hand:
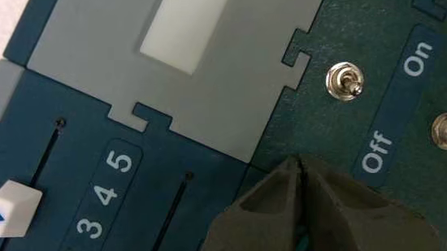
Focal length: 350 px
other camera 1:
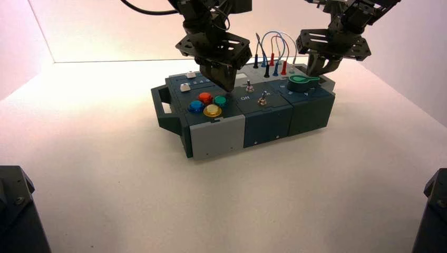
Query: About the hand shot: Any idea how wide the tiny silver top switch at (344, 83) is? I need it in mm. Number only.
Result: 17
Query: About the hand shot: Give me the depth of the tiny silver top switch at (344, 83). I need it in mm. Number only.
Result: 154
